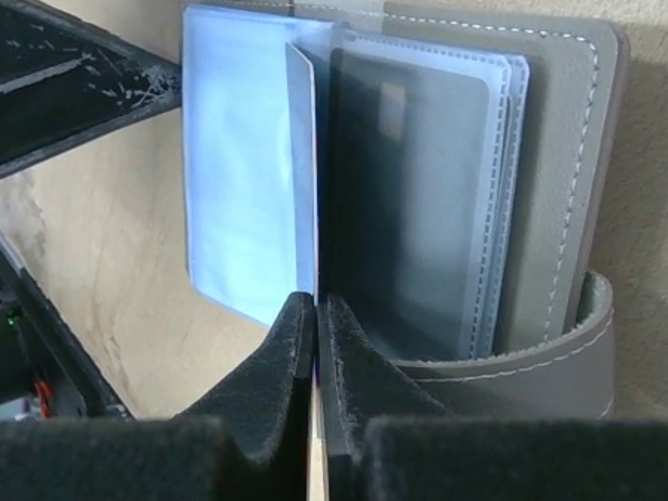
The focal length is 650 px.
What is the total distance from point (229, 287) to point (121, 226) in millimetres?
119

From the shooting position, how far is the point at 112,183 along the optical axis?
0.299 m

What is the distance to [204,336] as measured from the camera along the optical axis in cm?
26.6

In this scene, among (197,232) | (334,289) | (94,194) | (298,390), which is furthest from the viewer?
(94,194)

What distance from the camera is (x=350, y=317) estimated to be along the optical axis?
0.125m

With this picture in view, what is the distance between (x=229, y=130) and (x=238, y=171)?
0.012 metres

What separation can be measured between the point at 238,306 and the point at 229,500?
0.559 feet

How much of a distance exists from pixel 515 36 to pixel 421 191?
37mm

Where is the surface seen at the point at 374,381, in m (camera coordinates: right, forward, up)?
(0.006, 0.092, -0.018)

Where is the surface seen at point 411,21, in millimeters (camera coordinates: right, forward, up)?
(16, 131, 47)

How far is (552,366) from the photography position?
0.117 metres

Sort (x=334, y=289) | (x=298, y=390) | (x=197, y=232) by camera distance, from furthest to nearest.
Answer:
(x=197, y=232) > (x=334, y=289) > (x=298, y=390)

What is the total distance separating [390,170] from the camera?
0.142 m

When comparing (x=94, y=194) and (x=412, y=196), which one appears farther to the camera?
(x=94, y=194)

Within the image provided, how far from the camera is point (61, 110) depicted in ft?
0.657

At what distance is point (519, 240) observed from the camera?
12.2cm

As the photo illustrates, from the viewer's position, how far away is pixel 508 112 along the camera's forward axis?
0.112m

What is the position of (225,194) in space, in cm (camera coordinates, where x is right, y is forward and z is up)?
(-3.3, 19.7, 1.7)

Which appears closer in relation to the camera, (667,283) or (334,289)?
(667,283)

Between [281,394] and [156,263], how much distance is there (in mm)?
209

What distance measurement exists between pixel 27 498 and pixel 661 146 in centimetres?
11.4

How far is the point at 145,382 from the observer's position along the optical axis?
328 mm

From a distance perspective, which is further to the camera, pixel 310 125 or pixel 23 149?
pixel 23 149
